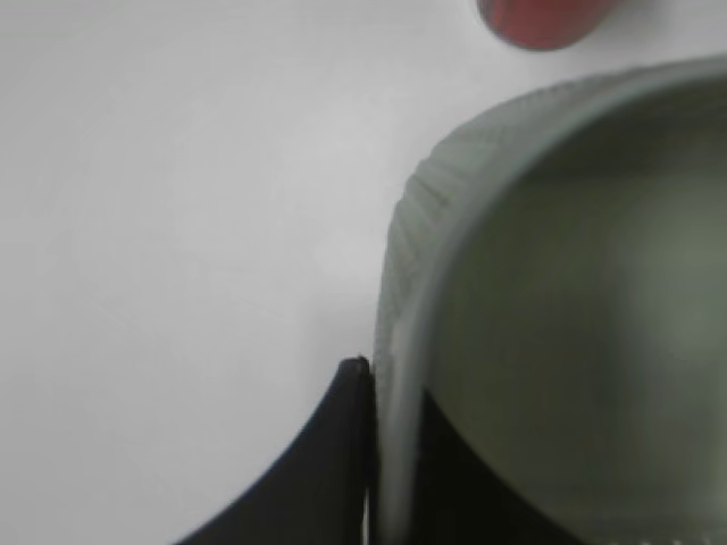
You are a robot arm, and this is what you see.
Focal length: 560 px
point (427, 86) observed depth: 9.2 in
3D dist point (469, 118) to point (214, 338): 5.8 in
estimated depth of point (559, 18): 7.7 in
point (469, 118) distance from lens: 9.1 in
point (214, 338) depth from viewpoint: 9.8 in
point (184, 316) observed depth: 9.9 in
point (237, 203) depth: 9.7 in
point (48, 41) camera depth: 10.0 in
